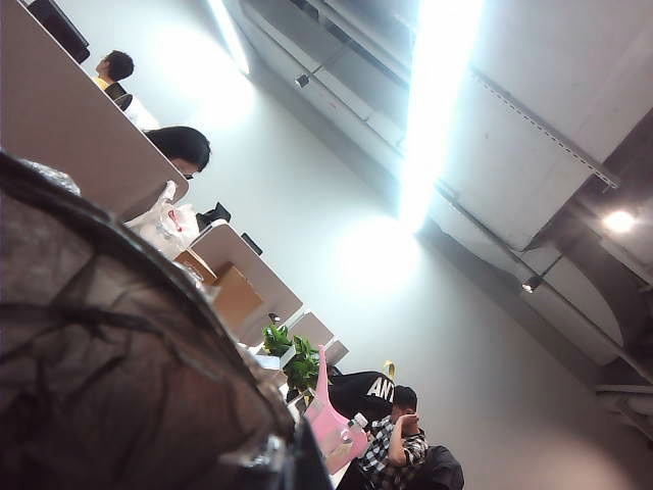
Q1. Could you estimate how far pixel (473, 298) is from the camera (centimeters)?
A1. Depth: 481.3 centimeters.

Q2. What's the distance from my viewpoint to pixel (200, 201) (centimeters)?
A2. It's roughly 507.7 centimeters from the lens.

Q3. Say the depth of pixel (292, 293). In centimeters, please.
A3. Depth: 203.0 centimeters.

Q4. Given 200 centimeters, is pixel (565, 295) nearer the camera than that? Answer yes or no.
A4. No

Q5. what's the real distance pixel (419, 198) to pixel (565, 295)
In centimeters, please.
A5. About 156.4 centimeters.

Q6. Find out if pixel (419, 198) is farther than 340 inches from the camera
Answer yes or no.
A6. No

